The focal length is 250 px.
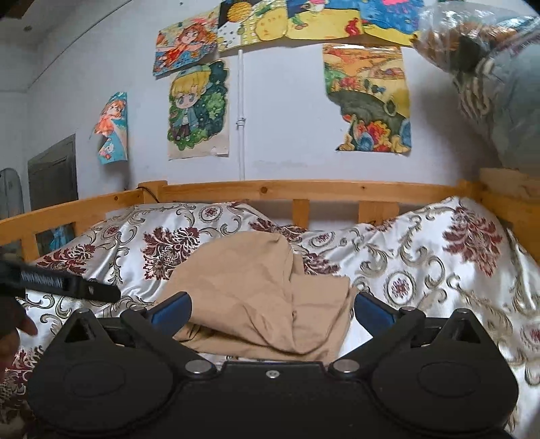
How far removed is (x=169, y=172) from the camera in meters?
0.89

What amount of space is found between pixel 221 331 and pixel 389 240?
1.392ft

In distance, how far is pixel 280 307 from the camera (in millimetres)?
345

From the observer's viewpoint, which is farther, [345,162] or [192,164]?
[192,164]

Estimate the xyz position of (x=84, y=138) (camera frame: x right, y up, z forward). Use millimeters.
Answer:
(-1011, 501, 992)

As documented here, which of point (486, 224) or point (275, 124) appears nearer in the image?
point (486, 224)

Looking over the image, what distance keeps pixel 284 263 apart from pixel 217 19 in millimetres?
922

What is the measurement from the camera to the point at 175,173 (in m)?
0.89

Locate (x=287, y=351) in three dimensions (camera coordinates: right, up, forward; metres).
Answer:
(0.016, -0.152, 0.300)

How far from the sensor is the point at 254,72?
0.72 meters

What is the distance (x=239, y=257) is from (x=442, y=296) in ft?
1.20

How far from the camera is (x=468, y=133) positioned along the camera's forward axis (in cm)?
58.5

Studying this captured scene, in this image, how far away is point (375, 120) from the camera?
671 millimetres

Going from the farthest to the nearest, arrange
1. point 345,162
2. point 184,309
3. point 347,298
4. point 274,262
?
point 345,162 > point 274,262 > point 347,298 > point 184,309

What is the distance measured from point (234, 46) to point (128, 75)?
555 mm

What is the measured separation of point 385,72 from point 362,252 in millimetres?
571

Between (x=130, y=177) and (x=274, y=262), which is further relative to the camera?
(x=130, y=177)

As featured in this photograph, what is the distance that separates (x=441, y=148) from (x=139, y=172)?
1.12 metres

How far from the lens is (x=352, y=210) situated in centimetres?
70.7

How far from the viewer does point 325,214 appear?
735mm

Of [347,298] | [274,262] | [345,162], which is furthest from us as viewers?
[345,162]

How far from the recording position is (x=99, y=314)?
13.84 inches

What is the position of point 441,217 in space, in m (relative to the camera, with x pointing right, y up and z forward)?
(0.389, 0.037, 0.501)
